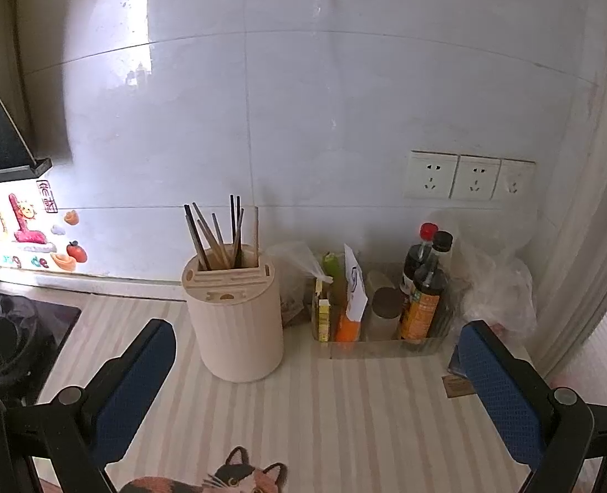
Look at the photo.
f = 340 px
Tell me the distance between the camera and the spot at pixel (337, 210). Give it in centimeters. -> 61.0 centimetres.
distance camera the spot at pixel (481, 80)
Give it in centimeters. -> 46.9 centimetres.
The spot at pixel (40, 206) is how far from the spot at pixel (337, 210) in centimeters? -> 68.0 centimetres.
